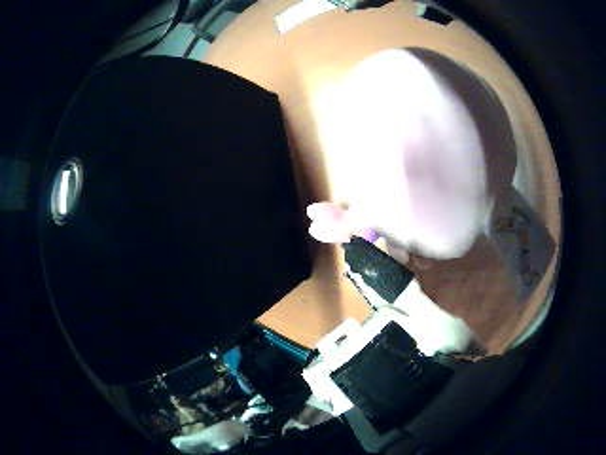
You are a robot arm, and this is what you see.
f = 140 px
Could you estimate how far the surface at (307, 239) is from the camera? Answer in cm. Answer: About 18.3cm from the camera.
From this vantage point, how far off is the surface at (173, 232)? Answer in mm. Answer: It's 69mm away.
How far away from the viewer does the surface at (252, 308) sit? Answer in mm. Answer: Around 111mm.
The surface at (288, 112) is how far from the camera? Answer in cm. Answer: The surface at (288, 112) sits about 16.3cm away.
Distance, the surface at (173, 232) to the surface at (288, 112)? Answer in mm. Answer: About 192mm.
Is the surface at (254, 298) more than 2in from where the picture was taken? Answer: Yes
